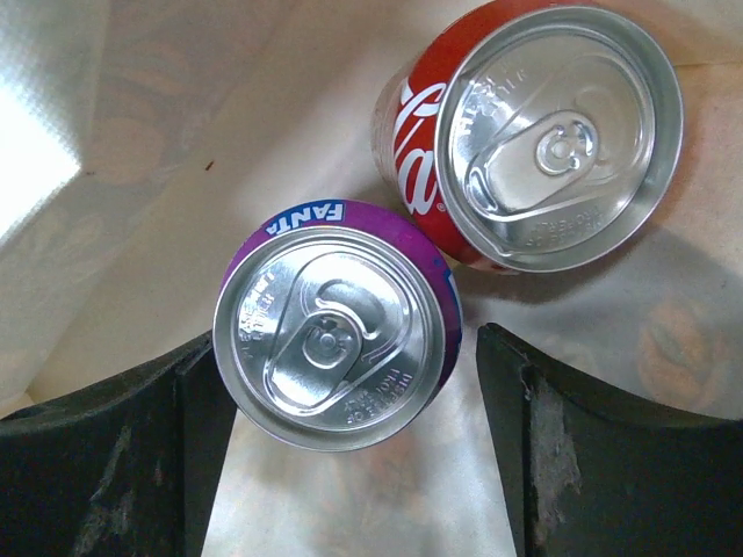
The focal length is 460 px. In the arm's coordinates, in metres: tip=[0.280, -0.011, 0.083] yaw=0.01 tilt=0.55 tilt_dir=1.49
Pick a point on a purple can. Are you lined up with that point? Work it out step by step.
Purple can: pixel (339, 313)
Going straight down, the gripper lands at: (370, 326)
Error right in the picture ≈ -0.008 m
Error up in the picture ≈ 0.025 m
Picture right, in the arm's axes = (cos(yaw), sin(yaw)) = (cos(0.01), sin(0.01)) = (1.000, 0.010)
Picture up, in the arm's axes = (-sin(yaw), cos(yaw)) = (-0.010, 1.000)
Move = error right × picture right + error up × picture up = -0.008 × (1.000, 0.010) + 0.025 × (-0.010, 1.000) = (-0.008, 0.025) m
Target = tip + move = (0.280, -0.011) + (-0.008, 0.025) = (0.272, 0.014) m
Length of the move = √((-0.008)² + 0.025²) = 0.026 m
Lined up (within 0.02 m)? 0.026 ≥ 0.02, so no
